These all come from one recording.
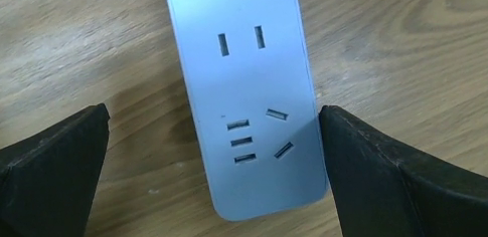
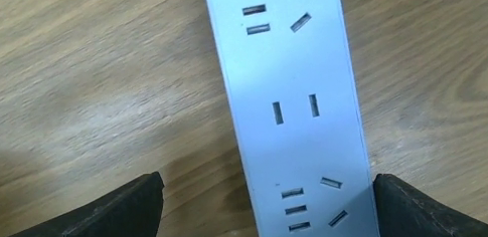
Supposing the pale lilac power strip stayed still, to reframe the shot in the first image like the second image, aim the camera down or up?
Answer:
Up.
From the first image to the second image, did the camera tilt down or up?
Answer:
Up.
